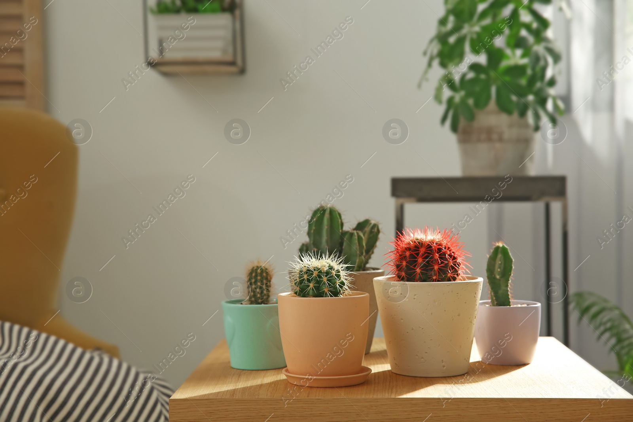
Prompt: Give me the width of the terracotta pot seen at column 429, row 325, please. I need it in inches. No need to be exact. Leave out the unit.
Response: 6

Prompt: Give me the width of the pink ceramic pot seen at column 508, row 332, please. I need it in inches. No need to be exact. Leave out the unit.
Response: 4

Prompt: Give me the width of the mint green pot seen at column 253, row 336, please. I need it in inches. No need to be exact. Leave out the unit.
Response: 4

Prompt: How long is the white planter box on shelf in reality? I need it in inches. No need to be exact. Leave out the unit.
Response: 8

